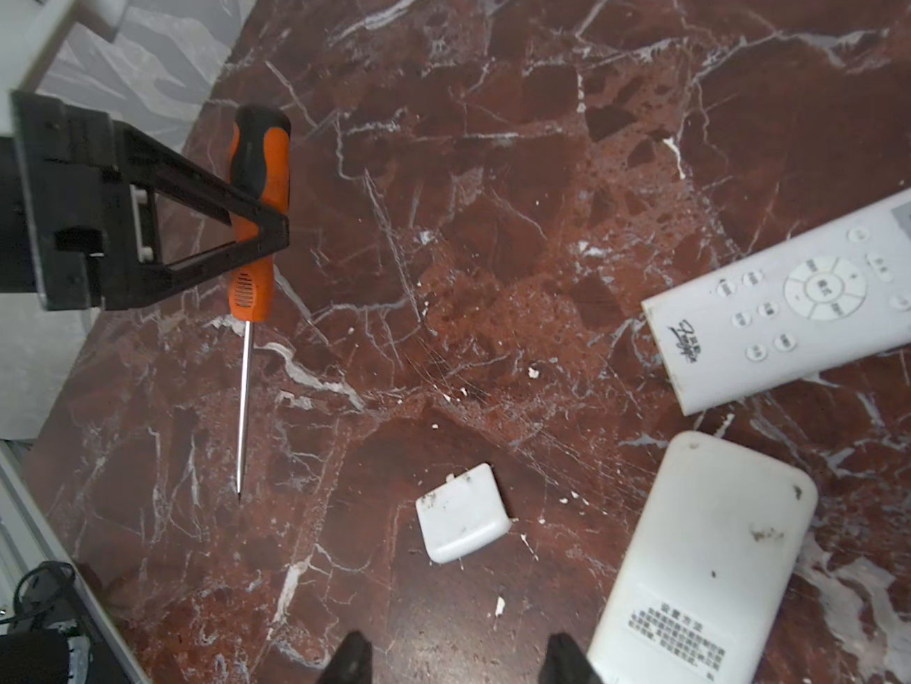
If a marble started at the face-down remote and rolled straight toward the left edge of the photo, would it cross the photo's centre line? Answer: Yes
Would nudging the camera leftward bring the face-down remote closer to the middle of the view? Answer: No
